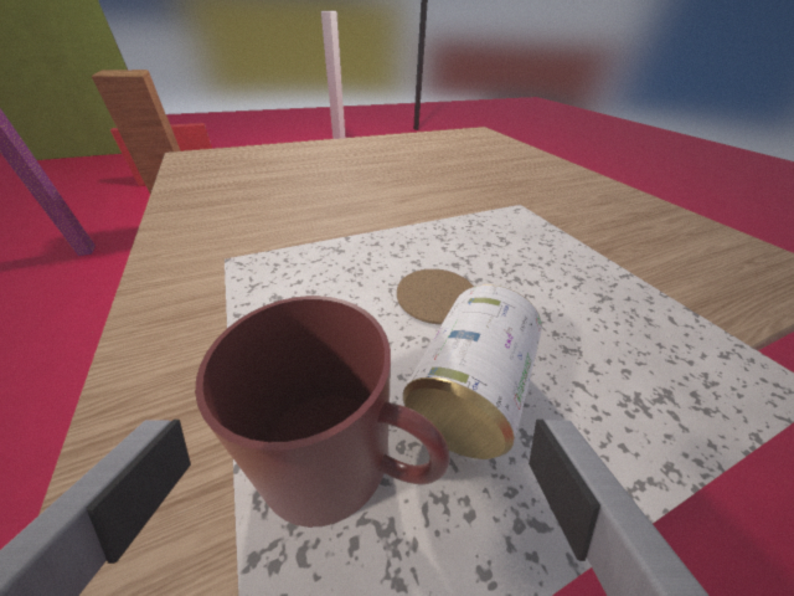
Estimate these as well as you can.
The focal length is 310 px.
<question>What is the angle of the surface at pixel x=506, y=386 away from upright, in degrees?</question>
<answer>53</answer>
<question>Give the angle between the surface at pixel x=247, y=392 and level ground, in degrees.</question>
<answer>90</answer>
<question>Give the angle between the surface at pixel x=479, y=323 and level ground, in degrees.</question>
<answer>11</answer>
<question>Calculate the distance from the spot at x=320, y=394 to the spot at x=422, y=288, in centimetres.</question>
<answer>16</answer>
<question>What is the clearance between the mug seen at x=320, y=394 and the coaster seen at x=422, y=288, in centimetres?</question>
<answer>11</answer>
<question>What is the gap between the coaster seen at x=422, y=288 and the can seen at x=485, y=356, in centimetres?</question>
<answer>2</answer>
